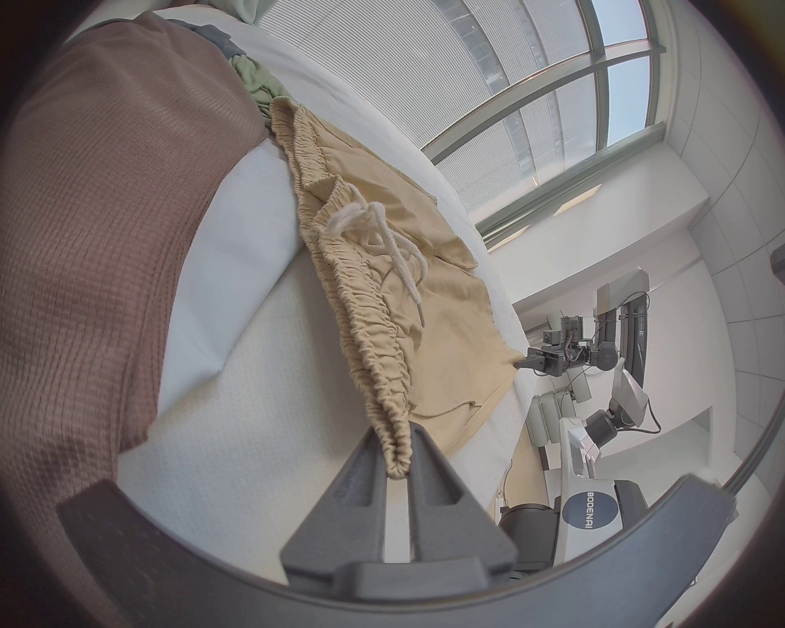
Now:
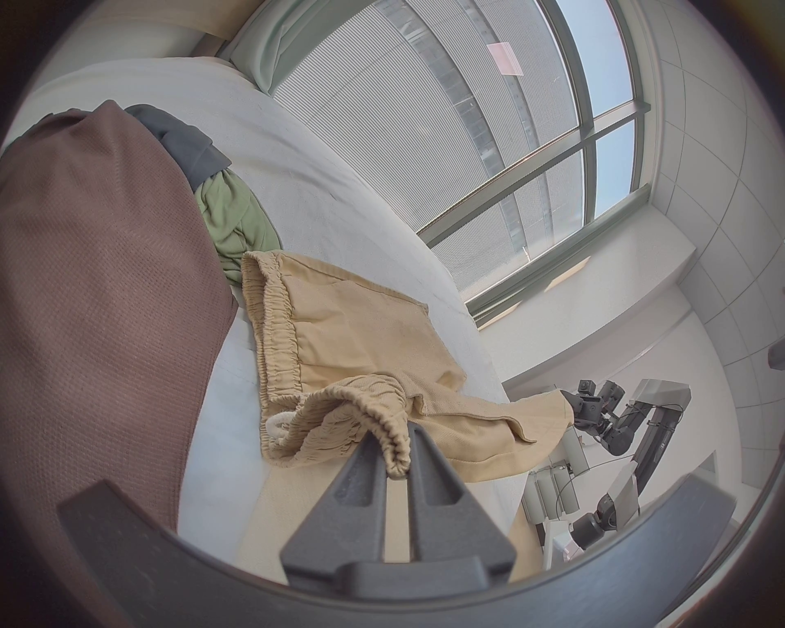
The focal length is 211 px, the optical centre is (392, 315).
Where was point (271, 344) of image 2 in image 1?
[301, 152]
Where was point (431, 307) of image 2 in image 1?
[439, 202]
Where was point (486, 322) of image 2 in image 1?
[494, 245]
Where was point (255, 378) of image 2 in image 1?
[287, 175]
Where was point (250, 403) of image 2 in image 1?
[282, 190]
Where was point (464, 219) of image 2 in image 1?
[469, 134]
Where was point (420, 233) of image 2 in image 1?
[422, 150]
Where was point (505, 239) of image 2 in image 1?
[513, 159]
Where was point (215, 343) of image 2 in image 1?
[254, 139]
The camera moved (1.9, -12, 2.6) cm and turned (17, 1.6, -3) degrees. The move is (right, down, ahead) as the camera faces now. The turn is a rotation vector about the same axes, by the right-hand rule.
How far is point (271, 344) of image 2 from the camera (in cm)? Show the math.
In image 1: (301, 152)
Lens distortion: too large to triangulate
Estimated depth: about 15.2 cm
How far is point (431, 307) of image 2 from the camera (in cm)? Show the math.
In image 1: (439, 202)
Lens distortion: too large to triangulate
Estimated depth: about 65.5 cm
